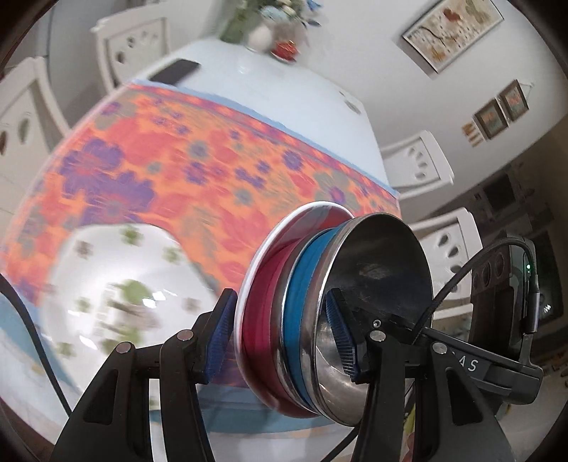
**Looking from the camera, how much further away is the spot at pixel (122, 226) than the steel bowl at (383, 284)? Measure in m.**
Approx. 0.032 m.

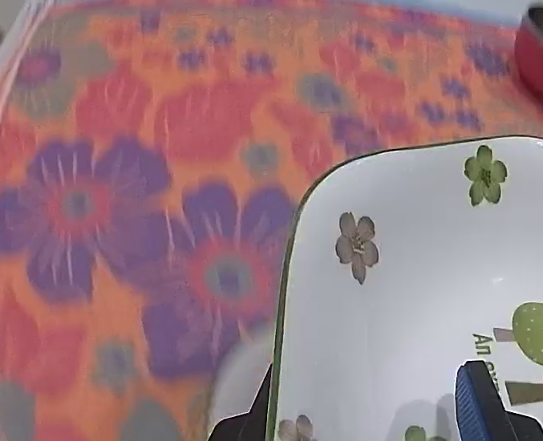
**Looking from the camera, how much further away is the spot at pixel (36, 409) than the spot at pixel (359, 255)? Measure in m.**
Approx. 0.071 m.

